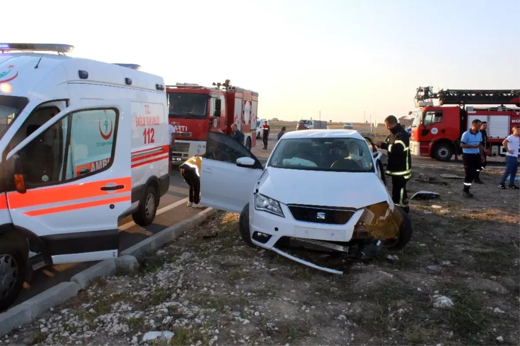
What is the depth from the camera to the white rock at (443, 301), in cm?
409.4
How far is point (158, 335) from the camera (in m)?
3.416
